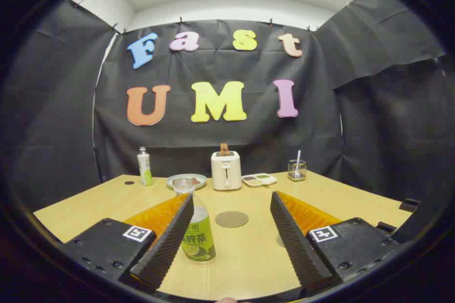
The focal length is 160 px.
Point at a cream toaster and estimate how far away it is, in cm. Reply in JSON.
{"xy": [224, 164], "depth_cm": 63.0}
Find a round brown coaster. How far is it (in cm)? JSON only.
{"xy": [229, 219], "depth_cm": 37.7}
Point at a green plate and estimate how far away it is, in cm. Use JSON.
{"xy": [201, 177], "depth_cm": 75.4}
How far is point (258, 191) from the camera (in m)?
0.598
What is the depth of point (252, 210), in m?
0.430
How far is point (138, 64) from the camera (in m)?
0.860
